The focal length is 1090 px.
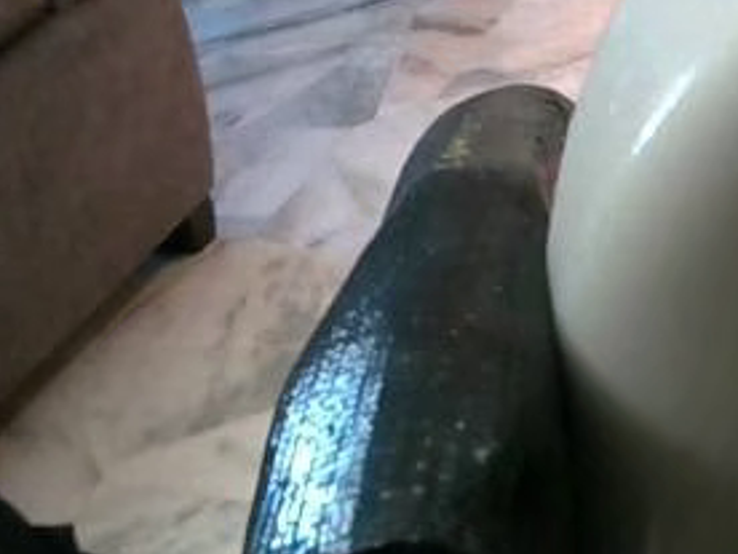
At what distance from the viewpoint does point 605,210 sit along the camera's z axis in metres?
0.056

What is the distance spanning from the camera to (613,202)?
0.055m

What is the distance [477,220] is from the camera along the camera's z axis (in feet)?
0.221

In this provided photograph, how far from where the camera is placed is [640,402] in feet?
0.195

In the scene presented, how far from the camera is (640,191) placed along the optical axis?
5.4 centimetres

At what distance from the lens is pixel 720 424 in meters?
0.059

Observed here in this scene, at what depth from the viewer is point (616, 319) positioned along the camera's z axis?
57 millimetres
